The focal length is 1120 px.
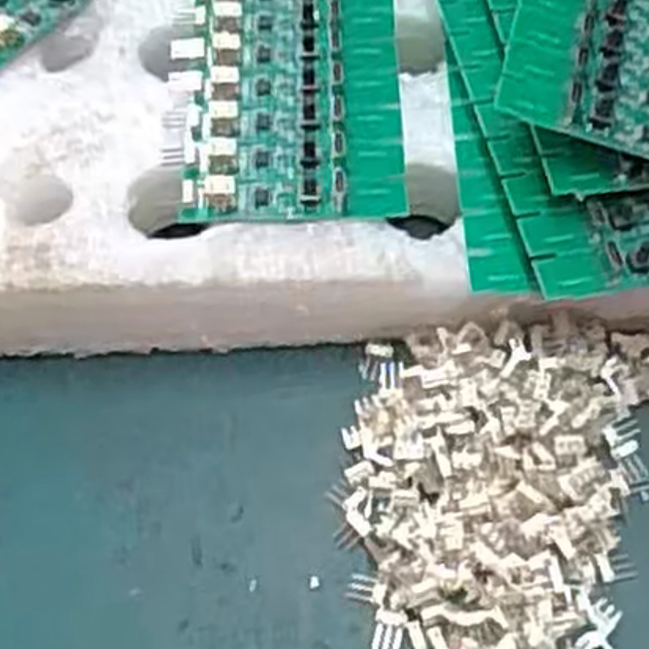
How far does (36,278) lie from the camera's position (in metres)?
0.304

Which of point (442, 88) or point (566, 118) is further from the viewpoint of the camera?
point (442, 88)

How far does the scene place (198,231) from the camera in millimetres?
313

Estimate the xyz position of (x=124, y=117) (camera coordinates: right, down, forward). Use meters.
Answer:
(-0.058, -0.061, 0.335)

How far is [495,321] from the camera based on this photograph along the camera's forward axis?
0.318 metres

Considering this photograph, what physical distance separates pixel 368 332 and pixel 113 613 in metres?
0.102

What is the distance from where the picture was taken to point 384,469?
0.299 metres

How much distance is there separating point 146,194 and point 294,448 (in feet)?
0.270

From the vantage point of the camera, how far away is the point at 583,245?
28.9cm

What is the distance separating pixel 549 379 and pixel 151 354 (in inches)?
4.49

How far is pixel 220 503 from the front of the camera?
303mm

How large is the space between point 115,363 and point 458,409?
3.99 inches

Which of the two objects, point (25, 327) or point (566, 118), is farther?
point (25, 327)

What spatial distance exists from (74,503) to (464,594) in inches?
4.21

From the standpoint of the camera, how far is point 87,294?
1.001 feet

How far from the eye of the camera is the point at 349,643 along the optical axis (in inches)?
11.05

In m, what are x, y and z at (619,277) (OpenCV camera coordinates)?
(0.076, -0.012, 0.285)

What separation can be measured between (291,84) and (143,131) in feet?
0.149

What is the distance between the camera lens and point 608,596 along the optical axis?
0.919 ft

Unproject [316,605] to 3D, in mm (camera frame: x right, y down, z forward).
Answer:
(-2, 72, 286)
